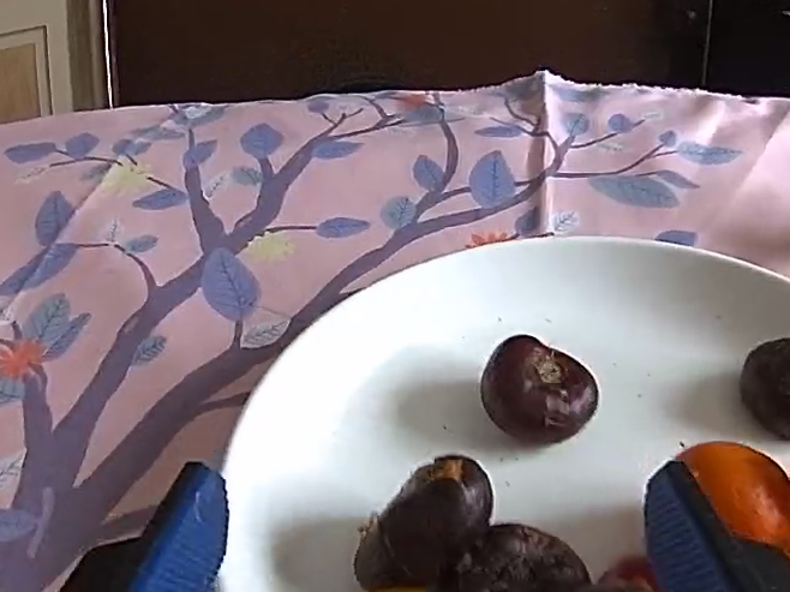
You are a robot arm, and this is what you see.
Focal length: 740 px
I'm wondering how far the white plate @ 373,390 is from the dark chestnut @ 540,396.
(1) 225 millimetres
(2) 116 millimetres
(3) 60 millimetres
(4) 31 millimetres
(3)

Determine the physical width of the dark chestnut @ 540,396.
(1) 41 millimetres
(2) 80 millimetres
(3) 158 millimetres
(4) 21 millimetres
(1)

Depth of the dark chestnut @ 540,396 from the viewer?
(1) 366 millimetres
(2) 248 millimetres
(2)

